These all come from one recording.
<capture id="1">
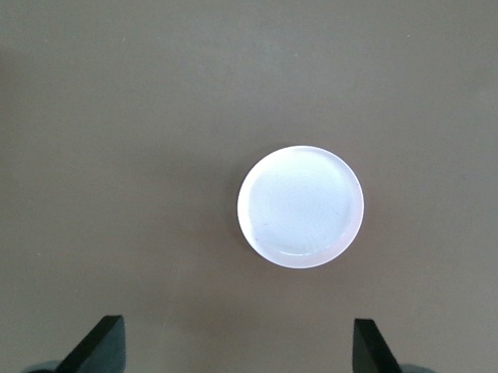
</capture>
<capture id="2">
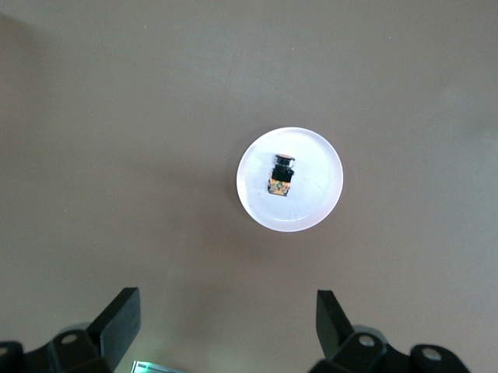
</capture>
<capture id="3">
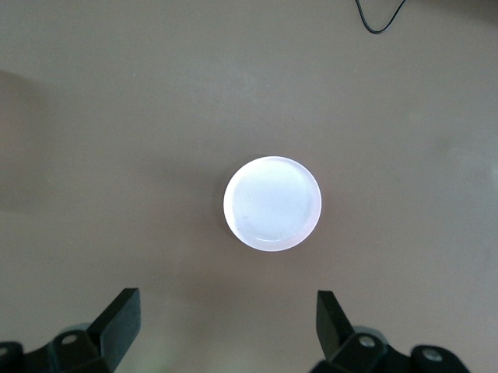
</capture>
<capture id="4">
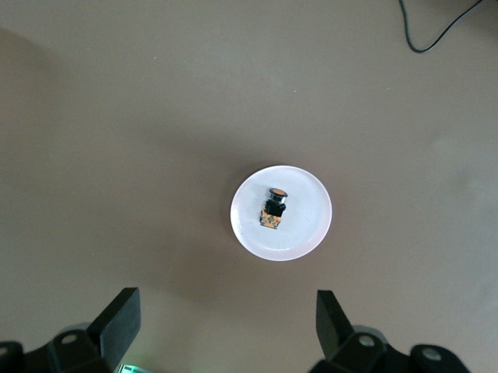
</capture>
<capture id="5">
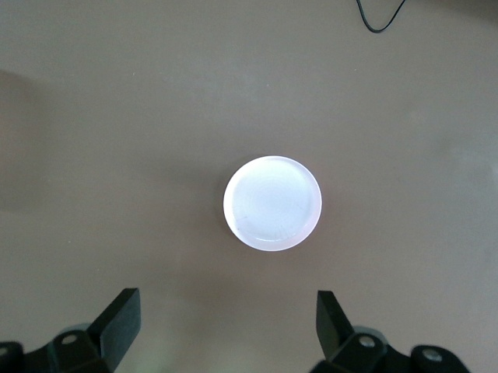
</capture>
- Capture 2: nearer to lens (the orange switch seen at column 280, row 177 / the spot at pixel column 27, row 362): The spot at pixel column 27, row 362.
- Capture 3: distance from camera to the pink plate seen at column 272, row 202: 58.4 centimetres.
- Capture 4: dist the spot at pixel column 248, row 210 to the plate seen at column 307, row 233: 12.3 centimetres.
